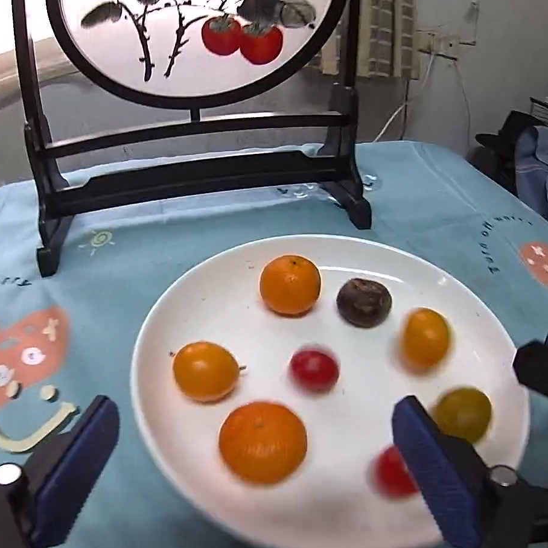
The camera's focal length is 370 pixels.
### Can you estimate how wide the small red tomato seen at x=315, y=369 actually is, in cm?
Approx. 3.0 centimeters

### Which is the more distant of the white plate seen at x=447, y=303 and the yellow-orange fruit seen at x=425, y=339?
The white plate

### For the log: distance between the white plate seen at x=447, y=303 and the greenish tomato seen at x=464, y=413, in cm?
Approx. 12.0 centimeters

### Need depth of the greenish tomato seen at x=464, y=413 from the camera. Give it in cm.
Approx. 17.4 centimeters

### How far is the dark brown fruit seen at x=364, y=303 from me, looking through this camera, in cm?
Approx. 26.0 centimeters

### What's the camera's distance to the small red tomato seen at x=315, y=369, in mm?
Approx. 212 millimeters

